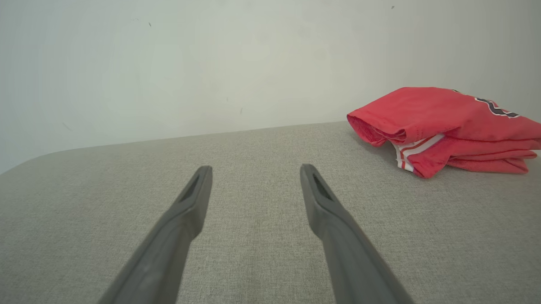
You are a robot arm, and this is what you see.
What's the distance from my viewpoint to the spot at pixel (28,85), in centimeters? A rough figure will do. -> Around 60 centimeters
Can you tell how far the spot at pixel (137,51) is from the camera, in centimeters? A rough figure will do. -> Around 57 centimeters
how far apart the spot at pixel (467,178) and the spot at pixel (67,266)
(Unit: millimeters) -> Around 436 millimeters
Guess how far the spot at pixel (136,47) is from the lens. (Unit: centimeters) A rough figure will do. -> Around 56 centimeters
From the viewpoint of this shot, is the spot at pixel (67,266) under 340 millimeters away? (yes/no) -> Yes
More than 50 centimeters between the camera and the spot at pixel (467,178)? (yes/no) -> No
